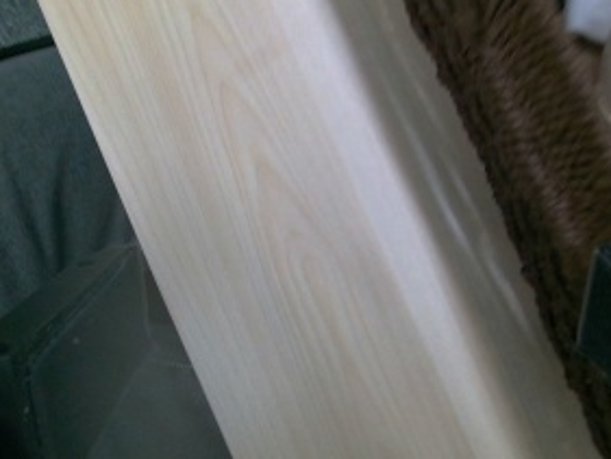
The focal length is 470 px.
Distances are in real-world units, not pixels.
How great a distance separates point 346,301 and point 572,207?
0.384ft

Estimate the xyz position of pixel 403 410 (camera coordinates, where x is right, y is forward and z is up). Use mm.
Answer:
(47, 226, -87)

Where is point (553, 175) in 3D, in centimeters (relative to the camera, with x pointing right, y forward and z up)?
(7.5, 14.1, 1.7)

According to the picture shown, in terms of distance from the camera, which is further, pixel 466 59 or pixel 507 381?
pixel 507 381

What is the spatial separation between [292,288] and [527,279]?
110mm

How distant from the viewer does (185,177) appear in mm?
235

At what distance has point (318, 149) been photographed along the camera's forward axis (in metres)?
0.230

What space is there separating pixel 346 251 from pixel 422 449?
102mm

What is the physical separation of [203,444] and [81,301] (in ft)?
0.936

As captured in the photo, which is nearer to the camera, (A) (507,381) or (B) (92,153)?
(A) (507,381)

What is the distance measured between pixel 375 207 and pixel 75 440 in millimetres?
177

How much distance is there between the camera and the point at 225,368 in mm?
233

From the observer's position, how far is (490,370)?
22.2 cm

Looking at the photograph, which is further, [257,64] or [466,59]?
[257,64]

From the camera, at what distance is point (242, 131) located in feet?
0.764

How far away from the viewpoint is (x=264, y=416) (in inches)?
9.11

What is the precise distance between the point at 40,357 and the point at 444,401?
0.202 m

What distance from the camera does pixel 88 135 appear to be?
0.329m

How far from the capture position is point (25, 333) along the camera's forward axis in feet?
0.207

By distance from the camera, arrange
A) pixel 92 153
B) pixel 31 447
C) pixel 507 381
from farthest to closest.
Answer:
pixel 92 153 → pixel 507 381 → pixel 31 447

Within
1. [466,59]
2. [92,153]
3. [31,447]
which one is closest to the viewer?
[31,447]

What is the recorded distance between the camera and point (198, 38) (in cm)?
23.5

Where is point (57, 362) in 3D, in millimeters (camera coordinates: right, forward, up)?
(-34, 65, -18)
